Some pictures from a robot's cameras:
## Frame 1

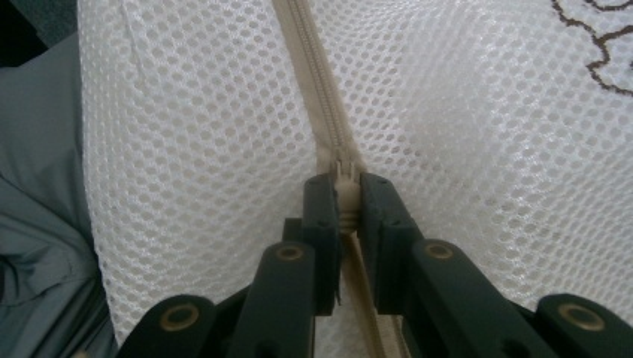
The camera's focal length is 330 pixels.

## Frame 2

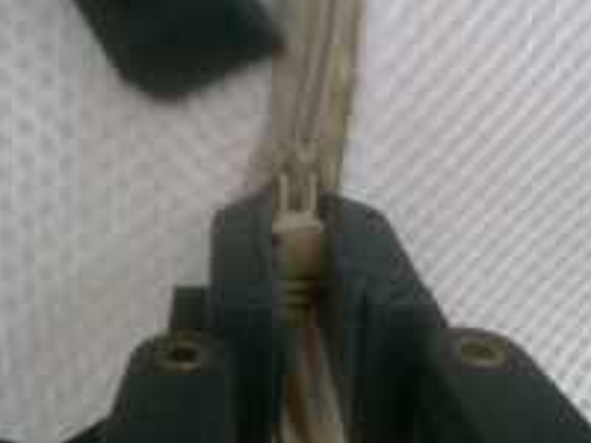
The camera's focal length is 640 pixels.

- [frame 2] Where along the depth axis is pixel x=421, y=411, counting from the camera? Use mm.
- Approximately 72 millimeters.
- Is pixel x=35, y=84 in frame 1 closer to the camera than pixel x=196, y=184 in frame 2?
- No.
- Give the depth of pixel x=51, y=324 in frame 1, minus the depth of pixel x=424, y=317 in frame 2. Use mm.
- 124 millimeters.
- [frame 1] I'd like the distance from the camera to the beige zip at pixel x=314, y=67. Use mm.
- Approximately 107 millimeters.
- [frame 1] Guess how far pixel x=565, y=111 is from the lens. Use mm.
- Approximately 100 millimeters.
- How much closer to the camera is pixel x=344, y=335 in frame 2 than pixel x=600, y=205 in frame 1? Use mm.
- 21 millimeters.
